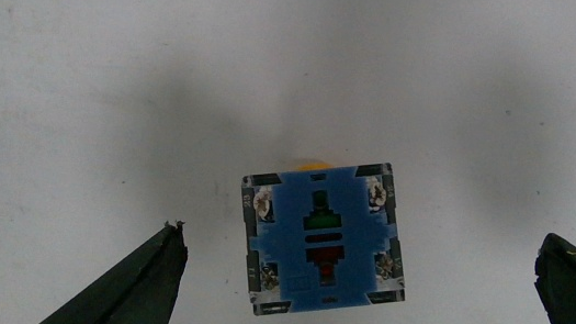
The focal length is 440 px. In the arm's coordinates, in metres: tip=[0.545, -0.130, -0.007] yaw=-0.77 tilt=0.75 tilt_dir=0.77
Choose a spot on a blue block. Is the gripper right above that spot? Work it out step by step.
Blue block: at (322, 239)
Where the gripper would land: (355, 228)
Gap right in the image ≈ -0.008 m
Gap up in the image ≈ -0.002 m
Image right, in the arm's axes = (cos(yaw), sin(yaw)) = (cos(-0.77), sin(-0.77)) = (0.718, -0.696)
Image up, in the arm's axes = (-sin(yaw), cos(yaw)) = (0.696, 0.718)
Move = gap right × image right + gap up × image up = -0.008 × (0.718, -0.696) + (-0.002) × (0.696, 0.718) = (-0.007, 0.004) m
Target = tip + move = (0.545, -0.130) + (-0.007, 0.004) = (0.538, -0.126) m
Length of the move = √((-0.007)² + 0.004²) = 0.008 m
Lined up (within 0.02 m)? 0.008 < 0.02, so yes
